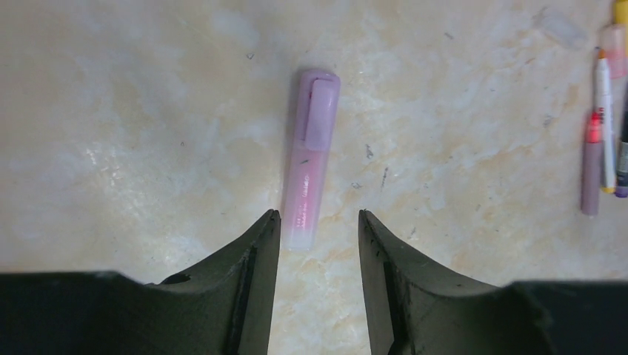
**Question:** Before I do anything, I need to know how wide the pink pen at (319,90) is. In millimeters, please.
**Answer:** I'd put it at 24mm.

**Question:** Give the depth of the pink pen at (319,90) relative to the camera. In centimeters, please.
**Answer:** I'd say 19.6cm.

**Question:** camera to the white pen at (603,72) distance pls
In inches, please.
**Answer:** Looks like 9.5in.

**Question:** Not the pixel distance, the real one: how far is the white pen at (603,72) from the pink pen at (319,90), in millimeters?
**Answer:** Approximately 223mm.

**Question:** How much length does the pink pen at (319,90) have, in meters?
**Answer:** 0.121m or so.

